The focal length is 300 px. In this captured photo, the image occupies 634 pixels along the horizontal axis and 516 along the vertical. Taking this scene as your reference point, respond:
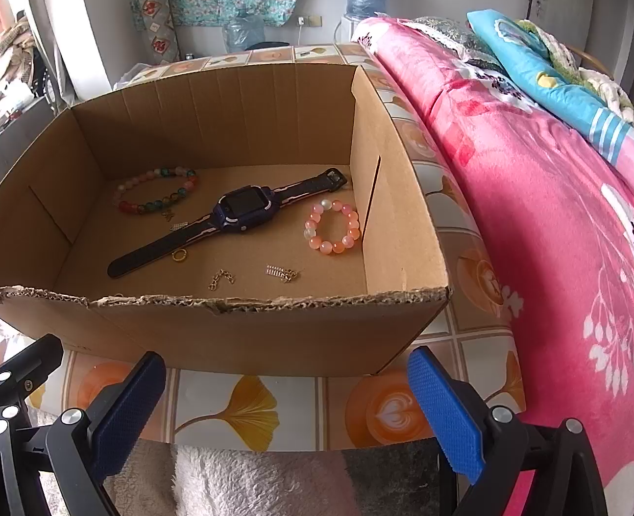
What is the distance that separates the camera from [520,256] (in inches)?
9.56

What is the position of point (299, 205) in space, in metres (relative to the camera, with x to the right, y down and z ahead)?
(-0.016, -0.047, 0.271)

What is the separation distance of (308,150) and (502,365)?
26.0 cm

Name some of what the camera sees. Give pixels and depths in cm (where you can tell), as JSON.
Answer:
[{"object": "white fleece-covered lap", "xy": [263, 510], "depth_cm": 14.6}, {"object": "pink bed", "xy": [582, 240]}]

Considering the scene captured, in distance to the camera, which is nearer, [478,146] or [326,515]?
[326,515]

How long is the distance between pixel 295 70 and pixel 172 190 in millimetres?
173

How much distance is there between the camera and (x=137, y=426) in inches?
2.77

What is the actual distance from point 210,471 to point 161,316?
14.1 cm

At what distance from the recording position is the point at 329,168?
0.959ft

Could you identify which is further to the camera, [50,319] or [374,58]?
[374,58]

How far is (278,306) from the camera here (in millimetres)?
93

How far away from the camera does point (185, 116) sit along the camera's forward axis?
0.252 m

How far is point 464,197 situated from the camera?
32.6cm

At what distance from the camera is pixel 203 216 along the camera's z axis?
25.5 centimetres

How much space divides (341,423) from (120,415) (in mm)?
136

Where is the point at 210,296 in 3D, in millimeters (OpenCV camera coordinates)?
(-80, 29, 217)

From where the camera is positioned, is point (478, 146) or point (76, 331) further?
point (478, 146)

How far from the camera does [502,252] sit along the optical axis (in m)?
0.264
